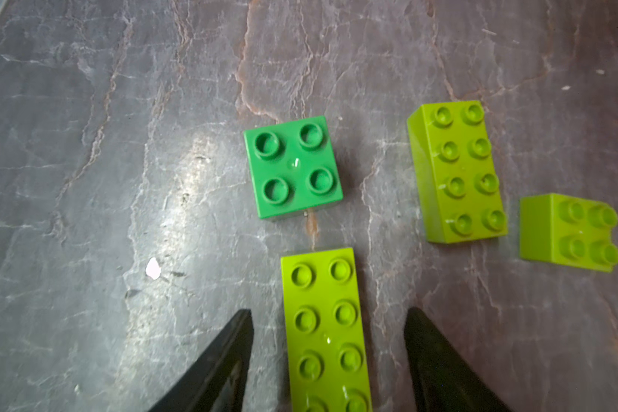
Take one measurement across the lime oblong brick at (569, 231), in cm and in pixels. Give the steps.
Real size ≈ 3.0 cm
Edge pixels: (564, 264), (575, 197)
Size in pixels = √((575 − 564)² + (264 − 197)²) = 68 px
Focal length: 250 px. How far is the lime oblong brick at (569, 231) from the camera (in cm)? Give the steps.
Depth = focal length × real size ÷ size in pixels = 250 × 3.0 ÷ 68 = 11.0 cm
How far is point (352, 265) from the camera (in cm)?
10.9
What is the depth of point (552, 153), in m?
0.149
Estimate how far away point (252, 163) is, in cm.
9.3
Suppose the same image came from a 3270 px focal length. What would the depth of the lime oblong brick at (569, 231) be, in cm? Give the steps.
Depth = focal length × real size ÷ size in pixels = 3270 × 3.0 ÷ 68 = 144.3 cm
